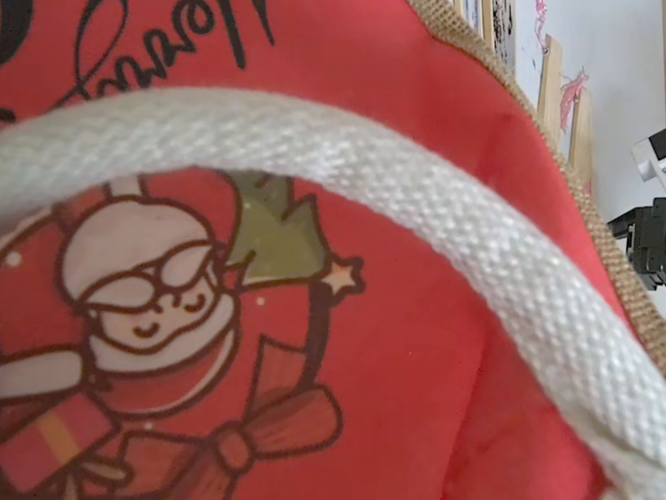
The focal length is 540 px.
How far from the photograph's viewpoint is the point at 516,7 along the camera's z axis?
0.51 meters

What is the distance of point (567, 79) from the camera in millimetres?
554

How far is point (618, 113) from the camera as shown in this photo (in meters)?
0.62

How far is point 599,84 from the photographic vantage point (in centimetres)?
59.7

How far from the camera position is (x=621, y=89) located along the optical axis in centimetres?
62.7

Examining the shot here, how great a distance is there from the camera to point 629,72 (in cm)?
64.2
